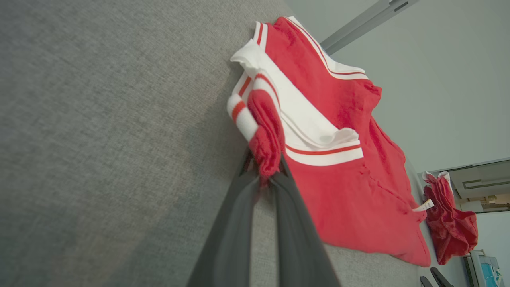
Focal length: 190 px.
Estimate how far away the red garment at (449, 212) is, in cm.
37.8
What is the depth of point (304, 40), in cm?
21.8
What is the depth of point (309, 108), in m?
0.173
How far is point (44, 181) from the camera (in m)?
0.070
